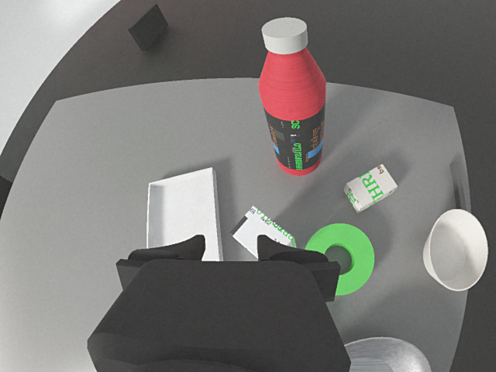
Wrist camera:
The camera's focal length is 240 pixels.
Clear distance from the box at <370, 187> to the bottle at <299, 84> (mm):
41
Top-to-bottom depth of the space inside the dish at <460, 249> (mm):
30
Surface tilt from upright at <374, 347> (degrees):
59
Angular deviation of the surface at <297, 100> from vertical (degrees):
24
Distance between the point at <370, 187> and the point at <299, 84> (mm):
138
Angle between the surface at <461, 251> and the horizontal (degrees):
2
